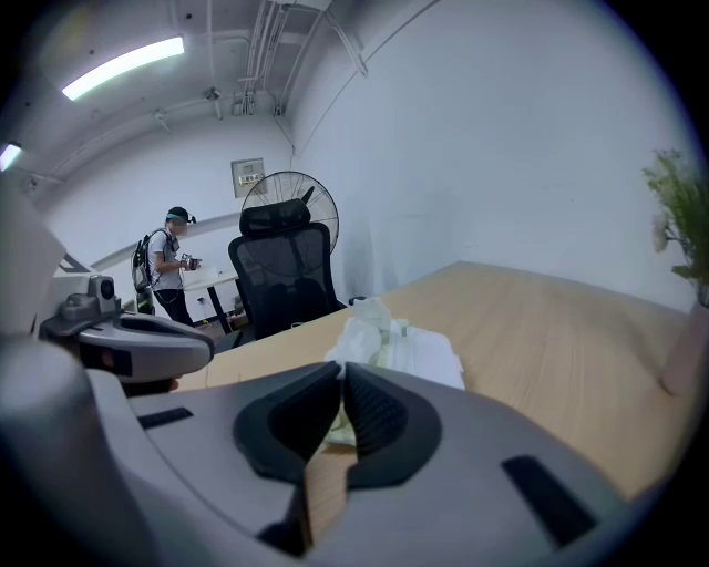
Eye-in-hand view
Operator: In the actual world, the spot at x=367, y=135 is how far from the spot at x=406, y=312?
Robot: 1141 millimeters.
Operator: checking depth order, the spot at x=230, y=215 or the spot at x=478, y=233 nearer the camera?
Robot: The spot at x=478, y=233.
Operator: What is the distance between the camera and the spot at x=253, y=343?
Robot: 311 millimeters.
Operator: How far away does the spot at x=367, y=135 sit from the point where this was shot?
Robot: 872 millimeters.
